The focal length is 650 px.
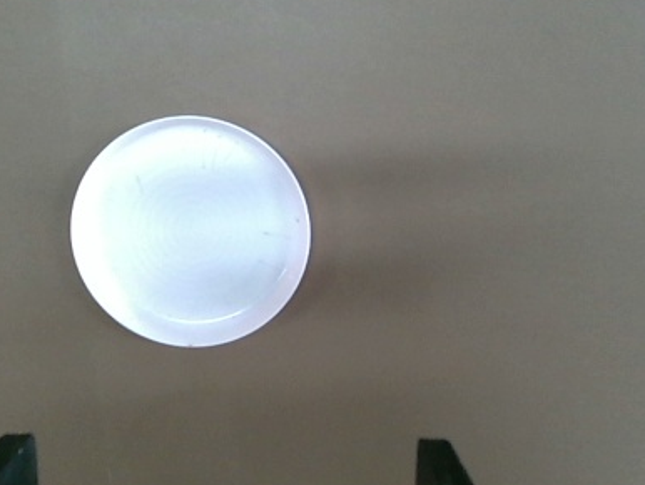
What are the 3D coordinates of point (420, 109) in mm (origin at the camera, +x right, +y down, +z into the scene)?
(75, -104, 506)

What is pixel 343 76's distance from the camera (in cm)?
49.4

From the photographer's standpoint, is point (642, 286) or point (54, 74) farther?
point (642, 286)

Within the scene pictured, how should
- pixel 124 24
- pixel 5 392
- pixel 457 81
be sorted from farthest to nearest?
pixel 5 392, pixel 457 81, pixel 124 24

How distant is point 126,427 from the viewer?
21.87 inches

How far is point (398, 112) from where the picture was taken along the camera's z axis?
505 millimetres

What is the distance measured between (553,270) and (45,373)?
0.435 m

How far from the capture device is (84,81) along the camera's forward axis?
47.6cm

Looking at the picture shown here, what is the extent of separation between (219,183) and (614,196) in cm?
31.9

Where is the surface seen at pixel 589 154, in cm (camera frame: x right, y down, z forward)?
(21.2, -7.0, 52.8)

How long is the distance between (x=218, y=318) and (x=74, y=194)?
15.2cm

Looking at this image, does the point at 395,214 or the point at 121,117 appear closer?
the point at 121,117

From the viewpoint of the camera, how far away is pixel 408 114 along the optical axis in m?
0.506

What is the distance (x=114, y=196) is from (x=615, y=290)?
42.1cm

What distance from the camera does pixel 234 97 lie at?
49.0 centimetres

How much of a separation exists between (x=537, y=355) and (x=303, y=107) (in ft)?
0.956

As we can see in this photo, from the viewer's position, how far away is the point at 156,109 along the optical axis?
0.487 meters

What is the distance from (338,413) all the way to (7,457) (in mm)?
456

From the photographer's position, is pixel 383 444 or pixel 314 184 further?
pixel 383 444

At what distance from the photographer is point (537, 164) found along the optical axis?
526 millimetres

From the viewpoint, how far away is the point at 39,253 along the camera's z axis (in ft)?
1.668

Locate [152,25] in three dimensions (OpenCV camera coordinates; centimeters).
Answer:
(-12.7, -16.2, 47.1)

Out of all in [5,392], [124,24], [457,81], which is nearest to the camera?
[124,24]
